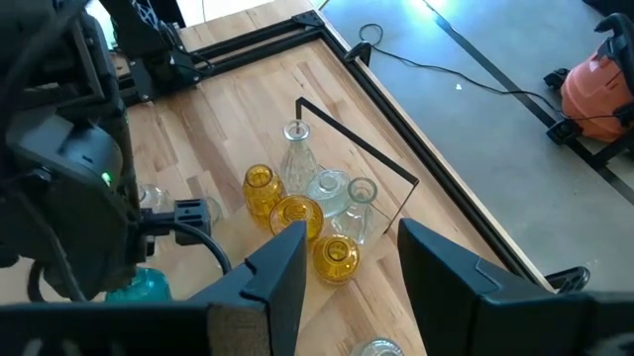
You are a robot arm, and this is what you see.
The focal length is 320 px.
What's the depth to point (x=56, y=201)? Around 18.1 centimeters
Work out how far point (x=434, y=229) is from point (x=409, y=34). Around 191.1 centimeters
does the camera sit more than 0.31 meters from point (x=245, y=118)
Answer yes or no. Yes
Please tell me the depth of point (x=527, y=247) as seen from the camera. Around 143.0 centimeters
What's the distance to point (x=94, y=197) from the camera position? Around 18.8 centimeters
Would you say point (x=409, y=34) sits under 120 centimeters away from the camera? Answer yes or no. No
